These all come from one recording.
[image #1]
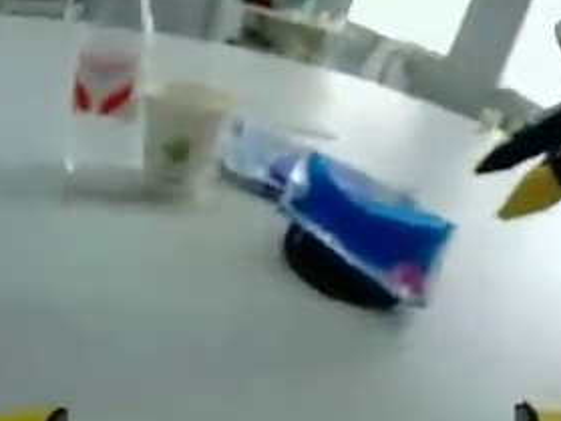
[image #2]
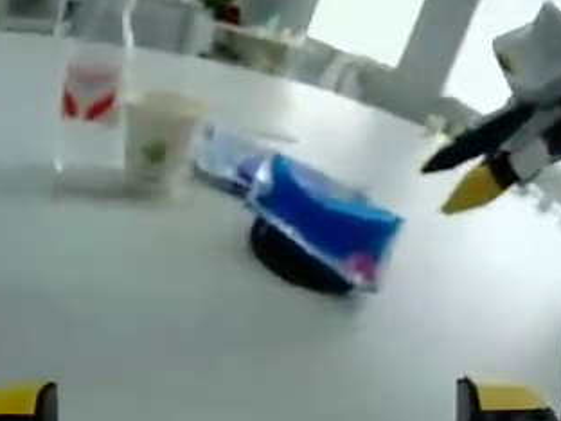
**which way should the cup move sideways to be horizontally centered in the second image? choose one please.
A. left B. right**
B

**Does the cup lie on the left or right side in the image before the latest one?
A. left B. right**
A

